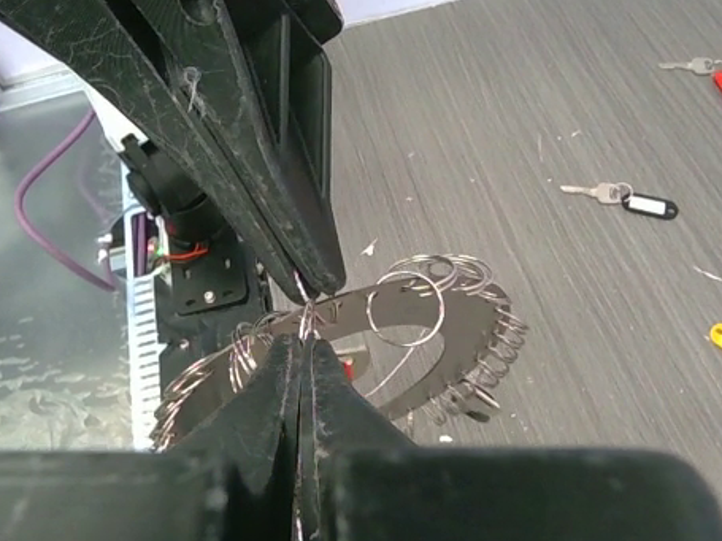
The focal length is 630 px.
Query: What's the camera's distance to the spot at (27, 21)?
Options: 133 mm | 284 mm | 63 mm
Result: 133 mm
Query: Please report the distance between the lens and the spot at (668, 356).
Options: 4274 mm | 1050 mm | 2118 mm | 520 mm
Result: 520 mm
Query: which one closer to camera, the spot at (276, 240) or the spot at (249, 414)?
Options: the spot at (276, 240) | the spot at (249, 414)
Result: the spot at (249, 414)
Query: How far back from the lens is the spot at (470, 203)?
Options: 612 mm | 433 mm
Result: 612 mm
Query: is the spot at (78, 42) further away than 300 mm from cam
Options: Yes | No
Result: No
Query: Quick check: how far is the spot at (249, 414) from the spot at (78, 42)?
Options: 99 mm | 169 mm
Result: 99 mm
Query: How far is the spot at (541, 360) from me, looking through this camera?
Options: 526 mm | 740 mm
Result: 526 mm
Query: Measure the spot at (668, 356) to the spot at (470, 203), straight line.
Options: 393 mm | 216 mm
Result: 216 mm
